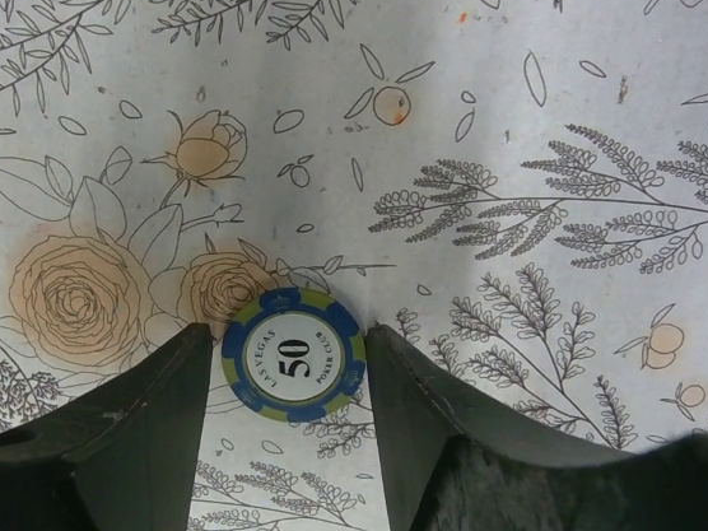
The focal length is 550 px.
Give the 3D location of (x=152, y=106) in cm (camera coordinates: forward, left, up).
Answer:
(13.2, 5.0, 4.0)

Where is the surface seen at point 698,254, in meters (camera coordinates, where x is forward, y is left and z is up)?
(0.155, -0.089, 0.003)

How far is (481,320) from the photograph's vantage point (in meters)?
0.155

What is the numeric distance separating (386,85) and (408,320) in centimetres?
6.1

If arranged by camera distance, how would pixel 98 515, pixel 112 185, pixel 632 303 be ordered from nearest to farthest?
pixel 98 515, pixel 112 185, pixel 632 303

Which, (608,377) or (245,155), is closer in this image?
(245,155)

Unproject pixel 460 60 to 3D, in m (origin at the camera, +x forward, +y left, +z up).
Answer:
(0.136, -0.025, 0.049)

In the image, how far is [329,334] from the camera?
14.9 cm

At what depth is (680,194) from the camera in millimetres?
150

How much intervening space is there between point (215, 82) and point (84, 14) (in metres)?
0.035

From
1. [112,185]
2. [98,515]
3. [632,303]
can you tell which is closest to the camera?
[98,515]

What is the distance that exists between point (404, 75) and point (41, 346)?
12.2cm

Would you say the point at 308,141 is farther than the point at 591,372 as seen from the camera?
No

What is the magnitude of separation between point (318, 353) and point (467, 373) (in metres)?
0.043

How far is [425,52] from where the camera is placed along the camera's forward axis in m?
0.135

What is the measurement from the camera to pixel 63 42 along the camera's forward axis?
0.127 m

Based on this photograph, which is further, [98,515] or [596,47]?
[596,47]

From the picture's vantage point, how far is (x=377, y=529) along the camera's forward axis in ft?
0.560

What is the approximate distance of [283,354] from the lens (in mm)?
149

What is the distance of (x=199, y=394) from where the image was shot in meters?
0.130

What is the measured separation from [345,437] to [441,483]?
8.6cm

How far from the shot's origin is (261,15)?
0.129 m
